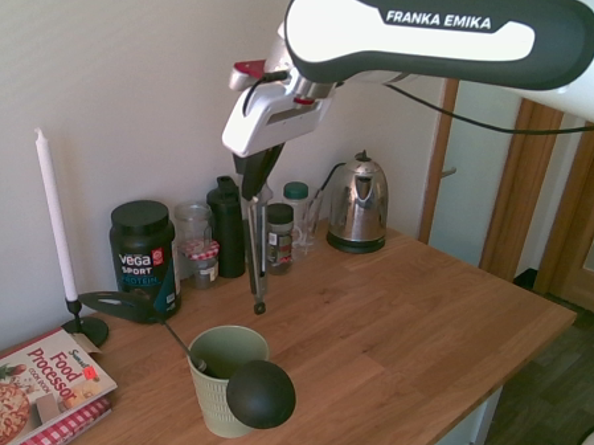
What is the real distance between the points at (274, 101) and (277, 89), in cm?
2.1
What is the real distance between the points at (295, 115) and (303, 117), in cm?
2.6
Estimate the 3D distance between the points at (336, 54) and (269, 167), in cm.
26.9
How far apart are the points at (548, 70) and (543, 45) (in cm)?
1.8
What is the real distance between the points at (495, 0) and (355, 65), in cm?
11.6
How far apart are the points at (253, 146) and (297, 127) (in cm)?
9.9
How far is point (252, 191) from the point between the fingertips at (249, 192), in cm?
1.5
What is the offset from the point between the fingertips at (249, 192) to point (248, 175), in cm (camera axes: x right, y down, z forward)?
-0.3, -2.1, -2.4
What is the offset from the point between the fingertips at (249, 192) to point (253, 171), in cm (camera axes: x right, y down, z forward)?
0.4, -2.5, -3.4
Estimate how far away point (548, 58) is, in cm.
37.0
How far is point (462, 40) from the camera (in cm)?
40.0
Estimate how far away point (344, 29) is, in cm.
44.9
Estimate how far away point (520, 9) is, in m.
0.373
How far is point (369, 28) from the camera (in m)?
0.439
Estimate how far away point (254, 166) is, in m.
0.712
